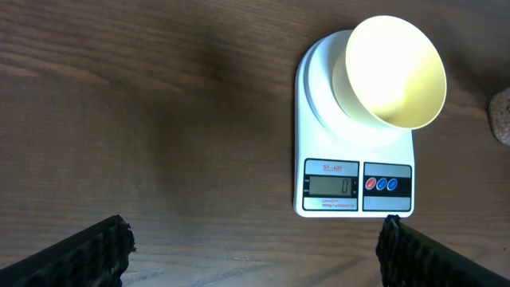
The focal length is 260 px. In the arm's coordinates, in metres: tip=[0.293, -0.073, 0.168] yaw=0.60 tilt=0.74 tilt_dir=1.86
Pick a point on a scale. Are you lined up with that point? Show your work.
Scale: pixel (355, 187)
Going straight down, the gripper lands at: (208, 216)
Gap right in the image ≈ 0.158 m
Gap up in the image ≈ 0.031 m
Image right, in the arm's axes = (cos(yaw), sin(yaw)) = (cos(0.60), sin(0.60)) = (0.825, 0.565)
Image up, in the arm's axes = (-sin(yaw), cos(yaw)) = (-0.565, 0.825)
Move = gap right * image right + gap up * image up = 0.158 * (0.825, 0.565) + 0.031 * (-0.565, 0.825) = (0.113, 0.115) m
Target = tip + move = (0.293, -0.073) + (0.113, 0.115) = (0.406, 0.042) m
Distance to move = sqrt(0.113^2 + 0.115^2) = 0.161 m
Lined up (within 0.02 m)? 0.161 >= 0.02, so no
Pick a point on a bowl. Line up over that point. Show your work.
Bowl: pixel (394, 72)
Going straight down, the gripper lands at: (208, 216)
Gap right in the image ≈ 0.202 m
Gap up in the image ≈ 0.164 m
Image right, in the arm's axes = (cos(yaw), sin(yaw)) = (cos(0.60), sin(0.60)) = (0.825, 0.565)
Image up, in the arm's axes = (-sin(yaw), cos(yaw)) = (-0.565, 0.825)
Move = gap right * image right + gap up * image up = 0.202 * (0.825, 0.565) + 0.164 * (-0.565, 0.825) = (0.074, 0.249) m
Target = tip + move = (0.293, -0.073) + (0.074, 0.249) = (0.367, 0.176) m
Distance to move = sqrt(0.074^2 + 0.249^2) = 0.260 m
Lined up to begin with (within 0.02 m)? 0.260 >= 0.02, so no
